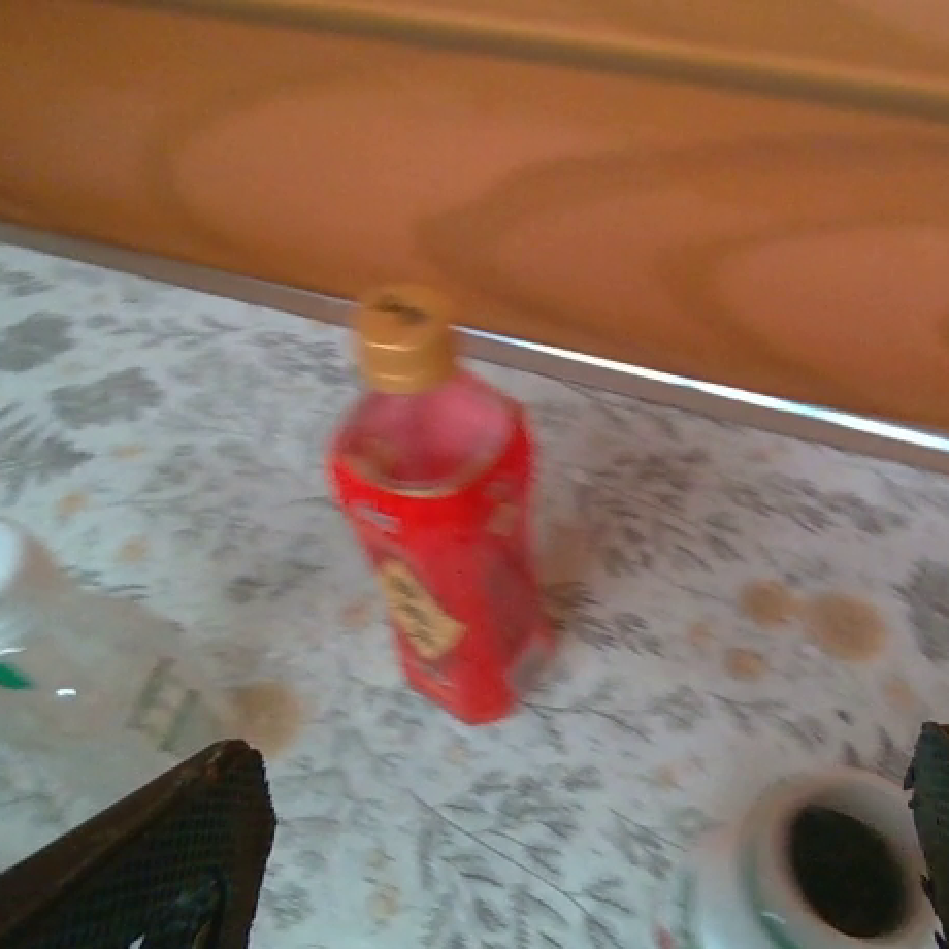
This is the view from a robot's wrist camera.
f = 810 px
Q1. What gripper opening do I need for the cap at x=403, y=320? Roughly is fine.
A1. Best guess: 27 mm.

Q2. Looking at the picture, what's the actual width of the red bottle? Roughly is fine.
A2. About 60 mm, judging by the image.

